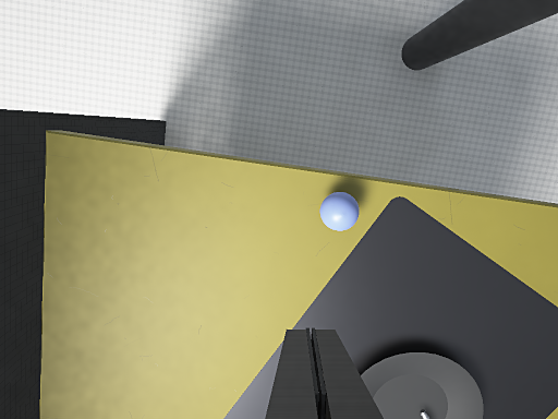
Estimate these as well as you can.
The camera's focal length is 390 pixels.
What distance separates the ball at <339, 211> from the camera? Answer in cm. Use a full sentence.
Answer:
In camera coordinates, the ball at <339, 211> has a depth of 36.4 cm.
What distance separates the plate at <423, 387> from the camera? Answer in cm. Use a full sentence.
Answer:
In camera coordinates, the plate at <423, 387> has a depth of 44.0 cm.
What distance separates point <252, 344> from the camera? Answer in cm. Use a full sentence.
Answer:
In camera coordinates, point <252, 344> has a depth of 43.4 cm.
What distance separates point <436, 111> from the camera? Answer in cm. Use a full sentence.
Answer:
In camera coordinates, point <436, 111> has a depth of 107.1 cm.
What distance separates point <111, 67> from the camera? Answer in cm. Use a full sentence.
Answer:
In camera coordinates, point <111, 67> has a depth of 104.9 cm.
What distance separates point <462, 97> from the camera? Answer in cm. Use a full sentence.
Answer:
In camera coordinates, point <462, 97> has a depth of 106.3 cm.
